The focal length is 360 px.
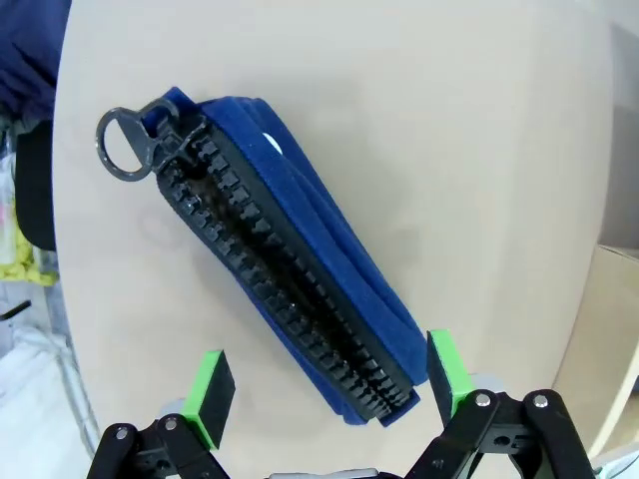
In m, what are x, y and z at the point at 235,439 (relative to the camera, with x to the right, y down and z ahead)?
(-0.078, 0.178, 0.291)

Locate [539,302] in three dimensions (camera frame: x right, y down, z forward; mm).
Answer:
(186, 49, 266)

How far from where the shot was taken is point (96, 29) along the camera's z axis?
0.661 feet

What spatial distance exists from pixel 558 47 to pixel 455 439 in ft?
0.962

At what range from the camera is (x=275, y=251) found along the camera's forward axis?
15.4 centimetres

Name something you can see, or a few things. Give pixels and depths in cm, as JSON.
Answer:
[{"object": "pouch", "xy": [291, 284], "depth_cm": 15.7}]

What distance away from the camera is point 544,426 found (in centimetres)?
7.6

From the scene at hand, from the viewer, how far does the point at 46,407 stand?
1.037m

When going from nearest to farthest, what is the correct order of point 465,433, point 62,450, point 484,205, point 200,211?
point 465,433 → point 200,211 → point 484,205 → point 62,450

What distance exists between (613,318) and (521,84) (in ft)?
0.658

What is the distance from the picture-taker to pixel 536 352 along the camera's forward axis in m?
0.279

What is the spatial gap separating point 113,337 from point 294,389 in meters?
0.159

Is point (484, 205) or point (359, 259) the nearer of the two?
point (359, 259)

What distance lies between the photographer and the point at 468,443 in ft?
0.249

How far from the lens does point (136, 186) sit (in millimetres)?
234

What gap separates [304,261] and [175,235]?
13.2cm

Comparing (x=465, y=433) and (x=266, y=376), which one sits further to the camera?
(x=266, y=376)

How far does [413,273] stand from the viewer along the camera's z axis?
25.6cm
